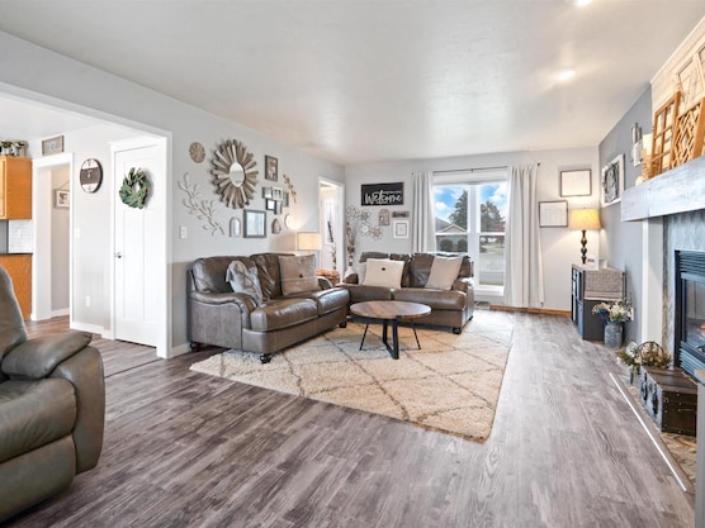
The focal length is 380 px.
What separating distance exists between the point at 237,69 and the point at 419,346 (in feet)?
10.1

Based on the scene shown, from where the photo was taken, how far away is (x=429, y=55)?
9.26ft

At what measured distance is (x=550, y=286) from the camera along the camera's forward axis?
19.5ft

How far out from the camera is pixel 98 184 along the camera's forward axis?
4422mm

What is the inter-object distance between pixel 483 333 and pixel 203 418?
335 centimetres

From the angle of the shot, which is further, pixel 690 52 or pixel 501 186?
pixel 501 186

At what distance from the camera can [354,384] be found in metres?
2.97

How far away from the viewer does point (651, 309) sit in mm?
3242

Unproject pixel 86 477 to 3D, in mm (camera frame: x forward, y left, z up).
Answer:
(1823, 1263, -1019)

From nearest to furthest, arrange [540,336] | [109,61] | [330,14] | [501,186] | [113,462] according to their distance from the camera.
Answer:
[113,462], [330,14], [109,61], [540,336], [501,186]

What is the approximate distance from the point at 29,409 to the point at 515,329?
15.5 feet

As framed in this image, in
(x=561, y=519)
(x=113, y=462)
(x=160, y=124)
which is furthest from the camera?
(x=160, y=124)

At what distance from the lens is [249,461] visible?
196 cm

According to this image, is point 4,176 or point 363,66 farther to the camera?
point 4,176

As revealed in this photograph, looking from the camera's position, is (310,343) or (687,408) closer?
(687,408)

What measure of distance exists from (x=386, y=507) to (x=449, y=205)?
5698 millimetres

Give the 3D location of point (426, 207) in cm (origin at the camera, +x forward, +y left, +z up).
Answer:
(661, -130, 100)

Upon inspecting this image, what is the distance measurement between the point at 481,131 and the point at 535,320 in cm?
274

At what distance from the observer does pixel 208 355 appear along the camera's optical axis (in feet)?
12.5

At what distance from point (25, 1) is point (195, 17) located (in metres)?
0.92

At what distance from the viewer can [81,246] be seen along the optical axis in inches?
184

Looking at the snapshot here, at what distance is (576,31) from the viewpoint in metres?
2.49

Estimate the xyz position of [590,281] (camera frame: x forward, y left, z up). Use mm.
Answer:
(4206, -2653, -195)
